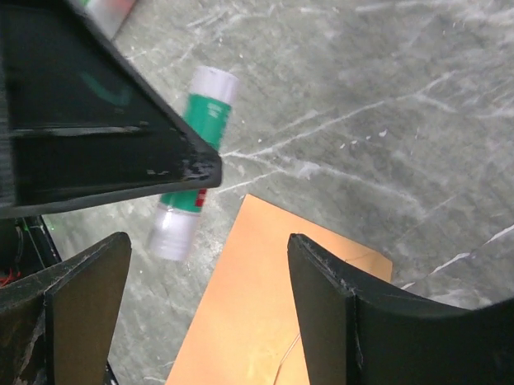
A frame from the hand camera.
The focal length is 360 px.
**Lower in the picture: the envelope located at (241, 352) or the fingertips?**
the envelope located at (241, 352)

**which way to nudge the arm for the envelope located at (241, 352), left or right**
right

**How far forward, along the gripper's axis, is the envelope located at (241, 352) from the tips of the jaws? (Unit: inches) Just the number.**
0.4

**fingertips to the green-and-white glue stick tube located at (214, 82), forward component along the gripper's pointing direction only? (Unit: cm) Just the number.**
4.6

